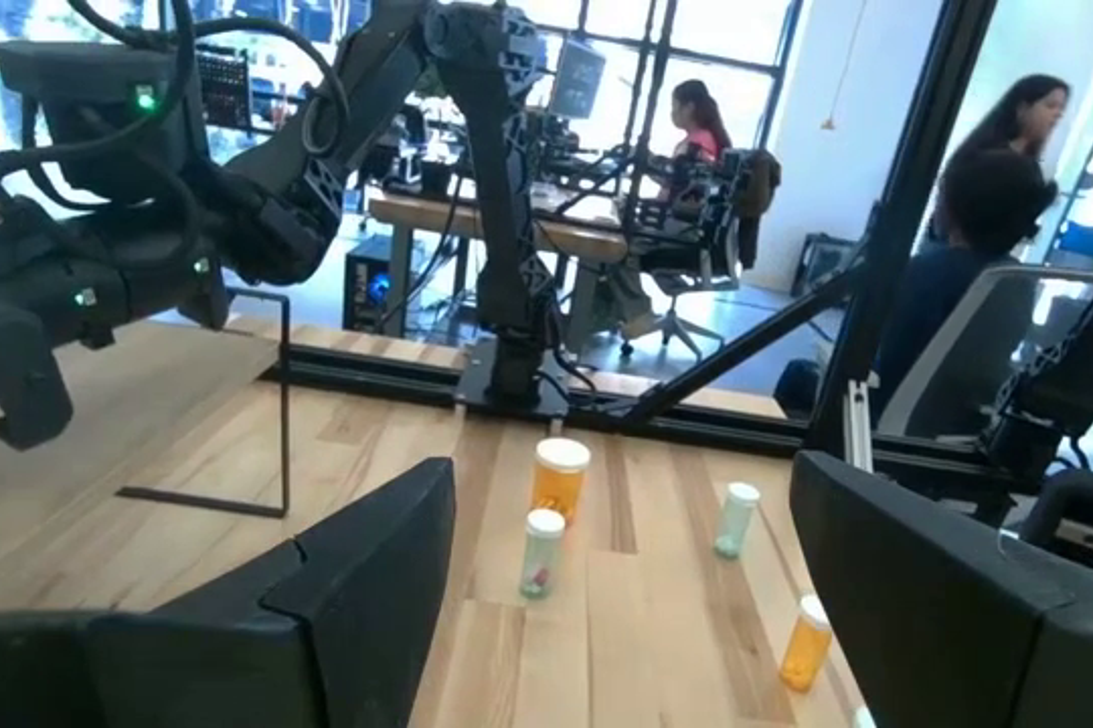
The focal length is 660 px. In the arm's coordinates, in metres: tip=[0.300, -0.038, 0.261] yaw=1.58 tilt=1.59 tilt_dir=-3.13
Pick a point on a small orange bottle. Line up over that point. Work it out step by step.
Small orange bottle: pixel (810, 638)
Spot straight below the gripper: below the picture
Offset right in the picture ≈ 0.192 m
Offset up in the picture ≈ 0.248 m
Picture right, in the arm's axes = (cos(yaw), sin(yaw)) = (cos(1.58), sin(1.58)) = (-0.009, 1.000)
Picture up, in the arm's axes = (-sin(yaw), cos(yaw)) = (-1.000, -0.009)
Move = offset right * picture right + offset up * picture up = 0.192 * (-0.009, 1.000) + 0.248 * (-1.000, -0.009) = (-0.250, 0.190) m
New position = tip + move = (0.300, -0.038) + (-0.250, 0.190) = (0.050, 0.152) m
Length of the move = sqrt((-0.250)^2 + 0.190^2) = 0.314 m
Lined up to begin with (within 0.02 m)? 0.314 >= 0.02, so no
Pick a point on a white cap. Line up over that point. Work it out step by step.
White cap: pixel (563, 453)
Spot straight below the gripper: below the picture
Offset right in the picture ≈ 0.023 m
Offset up in the picture ≈ 0.396 m
Picture right, in the arm's axes = (cos(yaw), sin(yaw)) = (cos(1.58), sin(1.58)) = (-0.009, 1.000)
Picture up, in the arm's axes = (-sin(yaw), cos(yaw)) = (-1.000, -0.009)
Move = offset right * picture right + offset up * picture up = 0.023 * (-0.009, 1.000) + 0.396 * (-1.000, -0.009) = (-0.396, 0.019) m
New position = tip + move = (0.300, -0.038) + (-0.396, 0.019) = (-0.096, -0.019) m
Length of the move = sqrt((-0.396)^2 + 0.019^2) = 0.396 m
Lined up to begin with (within 0.02 m)? 0.396 >= 0.02, so no
